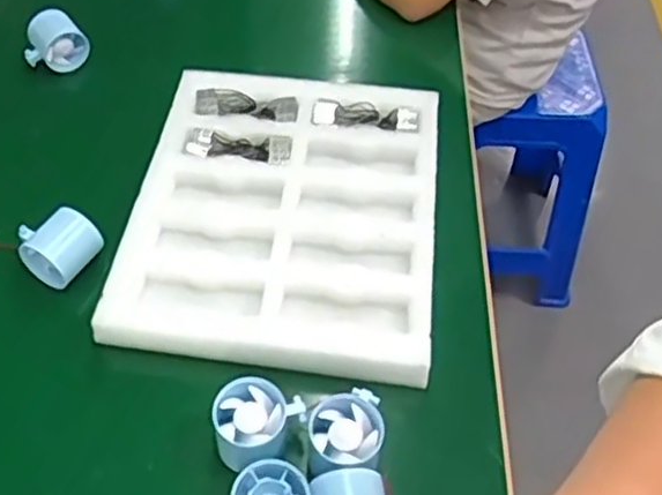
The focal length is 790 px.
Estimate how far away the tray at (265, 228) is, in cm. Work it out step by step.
Edges: (95, 308), (432, 306)
Actual size ≈ 31.9 cm
Apparent size = √((432 − 95)² + (308 − 306)²) = 337 px
Depth = focal length × actual size / apparent size = 790 × 31.9 / 337 = 74.8 cm
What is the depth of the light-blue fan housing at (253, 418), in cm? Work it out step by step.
Edges: (238, 377), (238, 472)
Actual size ≈ 7.1 cm
Apparent size = 472 − 377 = 95 px
Depth = focal length × actual size / apparent size = 790 × 7.1 / 95 = 59.0 cm
